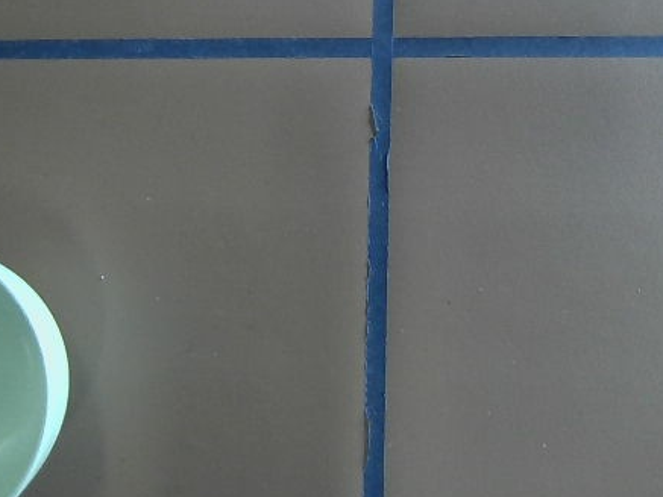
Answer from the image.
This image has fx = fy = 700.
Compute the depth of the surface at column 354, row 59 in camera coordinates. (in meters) 0.343 meters
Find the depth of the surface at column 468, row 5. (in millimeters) 336 millimeters
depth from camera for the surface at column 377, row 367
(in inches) 13.6 inches
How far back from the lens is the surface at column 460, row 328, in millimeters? 340 millimeters
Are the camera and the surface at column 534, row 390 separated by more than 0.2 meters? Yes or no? Yes
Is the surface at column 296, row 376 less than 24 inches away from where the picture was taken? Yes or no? Yes
